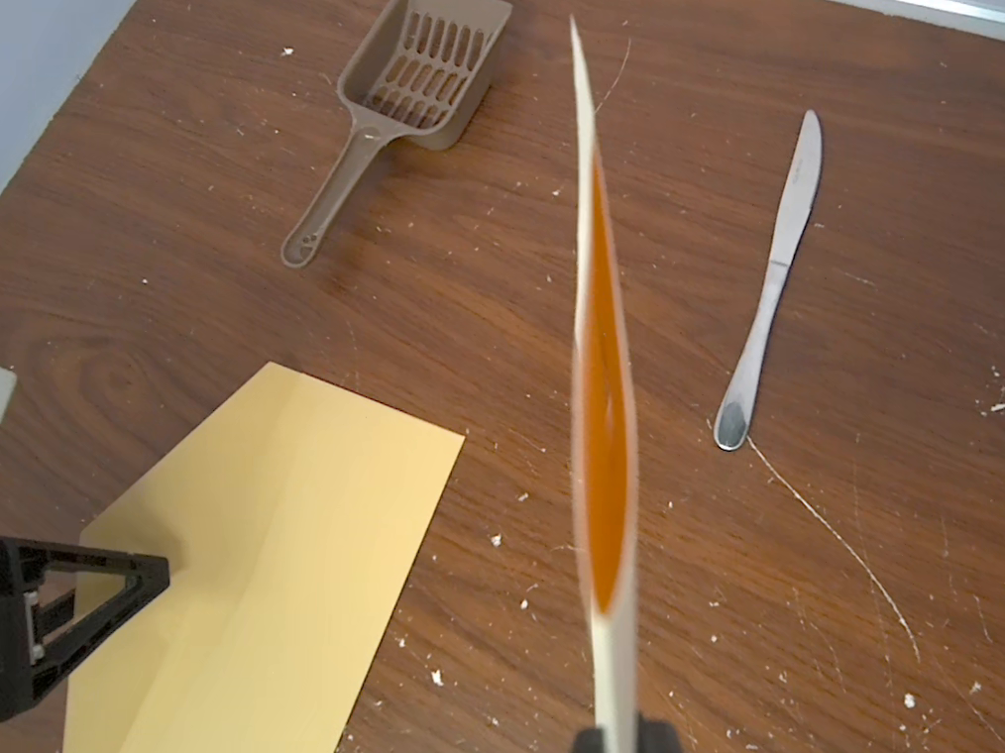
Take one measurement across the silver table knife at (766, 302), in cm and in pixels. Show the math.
True size ≈ 20.4 cm
Edge pixels: (724, 448), (819, 122)
Size in the image = √((819 - 724)² + (448 - 122)²) = 340 px
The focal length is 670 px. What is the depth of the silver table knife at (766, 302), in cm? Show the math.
Depth = focal length × true size / size in the image = 670 × 20.4 / 340 = 40.2 cm
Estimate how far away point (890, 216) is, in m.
0.394
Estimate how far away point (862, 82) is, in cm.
42.7
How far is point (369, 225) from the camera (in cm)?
45.7
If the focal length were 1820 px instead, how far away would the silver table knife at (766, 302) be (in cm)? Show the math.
Depth = focal length × true size / size in the image = 1820 × 20.4 / 340 = 109.2 cm
